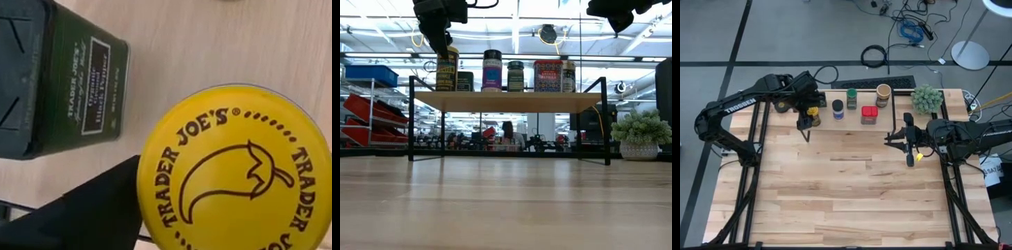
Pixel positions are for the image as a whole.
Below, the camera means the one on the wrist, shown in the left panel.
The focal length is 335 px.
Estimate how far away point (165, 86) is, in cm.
18.9
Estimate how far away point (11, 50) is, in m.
0.11
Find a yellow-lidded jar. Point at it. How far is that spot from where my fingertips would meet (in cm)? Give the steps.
Where the fingertips would meet: at (245, 169), depth ≈ 11.0 cm
Yellow-lidded jar: at (234, 184), depth ≈ 7.5 cm
Ahead = object depth - fingertip depth = 7.5 - 11.0 = -3.5 cm
Right of the fingertips ≈ -0.6 cm
Down from the fingertips ≈ -0.2 cm
Distance = √(ahead² + right² + down²) = √((-3.5)² + (-0.6)² + (-0.2)²) = 3.6 cm
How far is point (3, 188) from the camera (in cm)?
19.7
